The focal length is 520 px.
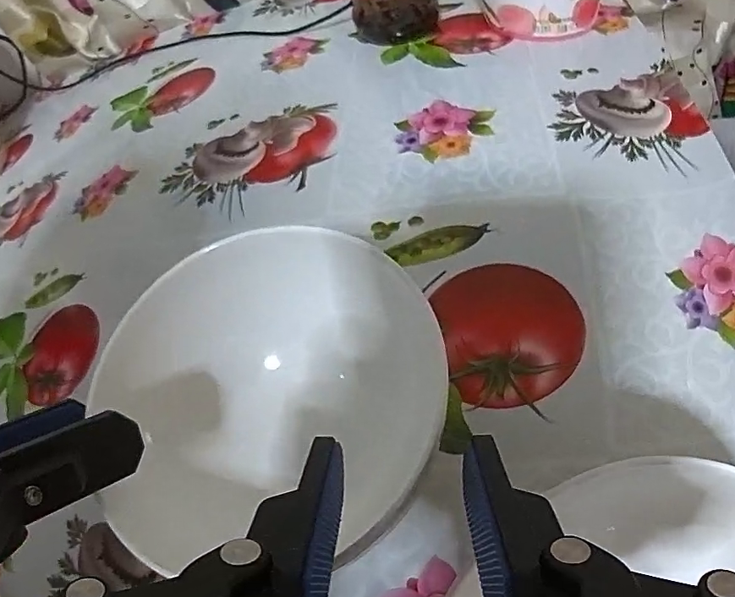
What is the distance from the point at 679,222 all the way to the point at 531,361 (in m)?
0.103

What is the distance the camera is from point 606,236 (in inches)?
8.54

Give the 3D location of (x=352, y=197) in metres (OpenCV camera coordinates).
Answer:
(-0.008, -0.053, 0.270)

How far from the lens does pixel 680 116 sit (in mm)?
242

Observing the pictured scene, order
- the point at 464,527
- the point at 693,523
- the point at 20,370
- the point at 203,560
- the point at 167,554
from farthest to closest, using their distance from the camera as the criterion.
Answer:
the point at 20,370, the point at 464,527, the point at 167,554, the point at 693,523, the point at 203,560

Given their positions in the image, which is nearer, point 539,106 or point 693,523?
point 693,523

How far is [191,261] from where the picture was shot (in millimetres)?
167

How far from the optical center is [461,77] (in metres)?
0.311

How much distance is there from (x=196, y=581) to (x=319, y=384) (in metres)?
0.109

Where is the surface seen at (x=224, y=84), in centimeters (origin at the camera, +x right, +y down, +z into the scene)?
(-11.7, -17.4, 38.7)

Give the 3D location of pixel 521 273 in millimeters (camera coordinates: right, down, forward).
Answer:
(66, -11, 218)

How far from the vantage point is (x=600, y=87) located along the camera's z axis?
27.7 cm

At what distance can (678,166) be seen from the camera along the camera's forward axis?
0.743 ft

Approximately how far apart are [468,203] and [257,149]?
0.481 feet

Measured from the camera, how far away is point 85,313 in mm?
279

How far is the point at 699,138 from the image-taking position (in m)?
0.228

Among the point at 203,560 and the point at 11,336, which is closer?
the point at 203,560

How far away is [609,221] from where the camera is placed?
0.221 m

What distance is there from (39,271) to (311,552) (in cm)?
33.3

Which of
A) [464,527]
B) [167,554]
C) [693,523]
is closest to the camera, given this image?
[693,523]

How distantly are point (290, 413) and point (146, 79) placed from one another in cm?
41.4

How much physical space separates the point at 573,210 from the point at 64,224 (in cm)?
34.0
